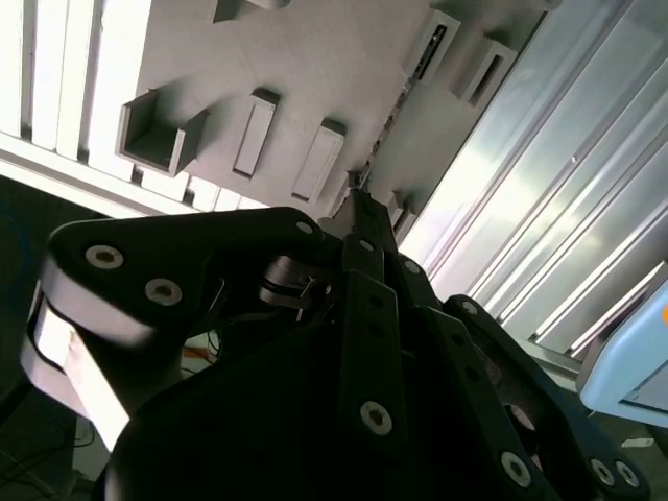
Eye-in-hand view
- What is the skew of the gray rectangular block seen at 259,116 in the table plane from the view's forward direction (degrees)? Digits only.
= 20
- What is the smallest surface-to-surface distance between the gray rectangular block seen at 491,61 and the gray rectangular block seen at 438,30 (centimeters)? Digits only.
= 1.8
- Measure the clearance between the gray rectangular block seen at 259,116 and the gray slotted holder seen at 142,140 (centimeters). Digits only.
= 2.3
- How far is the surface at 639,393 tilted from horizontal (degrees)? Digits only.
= 5
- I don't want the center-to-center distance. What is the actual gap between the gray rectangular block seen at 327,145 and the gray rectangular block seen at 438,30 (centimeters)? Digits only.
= 5.1
